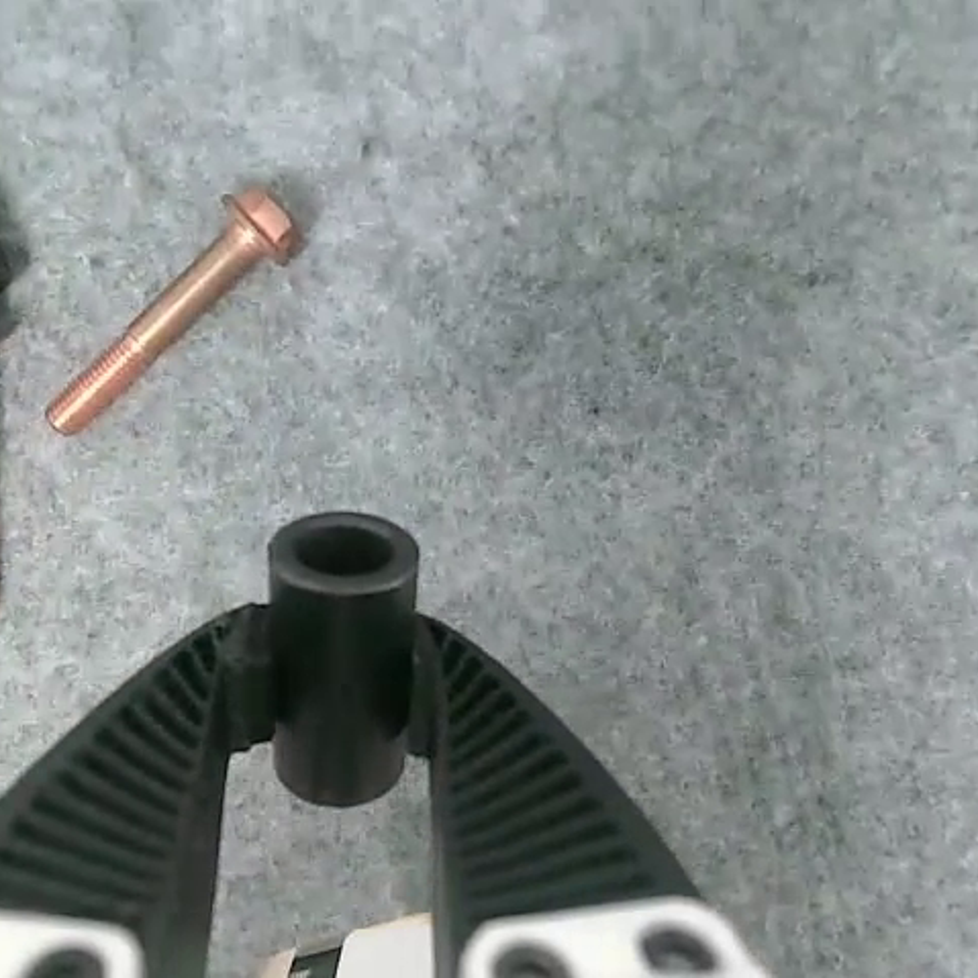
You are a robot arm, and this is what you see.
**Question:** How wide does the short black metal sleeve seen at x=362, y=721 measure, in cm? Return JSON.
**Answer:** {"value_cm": 1.9}

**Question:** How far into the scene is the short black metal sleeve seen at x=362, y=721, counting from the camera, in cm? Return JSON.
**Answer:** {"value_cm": 12.3}

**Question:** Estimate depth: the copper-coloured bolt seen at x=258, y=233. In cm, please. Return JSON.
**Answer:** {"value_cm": 20.6}

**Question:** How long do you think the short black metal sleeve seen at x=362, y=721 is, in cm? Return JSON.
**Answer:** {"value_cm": 4.1}

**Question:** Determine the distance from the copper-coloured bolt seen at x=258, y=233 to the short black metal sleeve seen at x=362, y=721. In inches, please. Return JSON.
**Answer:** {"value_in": 4.9}

